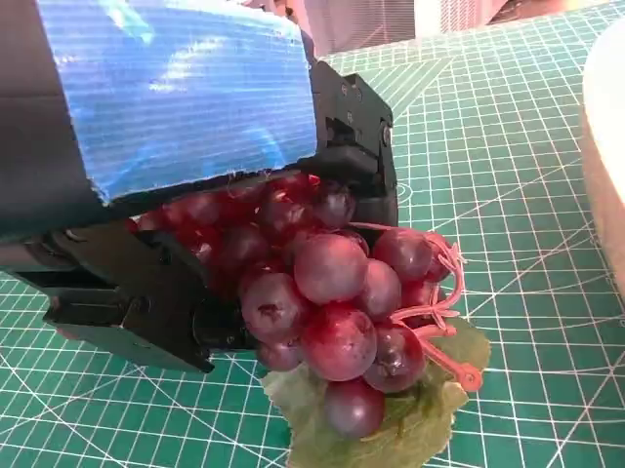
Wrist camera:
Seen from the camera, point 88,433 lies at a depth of 0.157 m.
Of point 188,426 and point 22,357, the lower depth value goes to point 188,426.
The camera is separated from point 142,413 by 0.157 m.
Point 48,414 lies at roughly 0.167 m from the camera.
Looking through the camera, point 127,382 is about 0.169 m away.
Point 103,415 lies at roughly 0.161 m from the camera.
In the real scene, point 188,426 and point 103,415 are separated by 0.042 m, point to point.
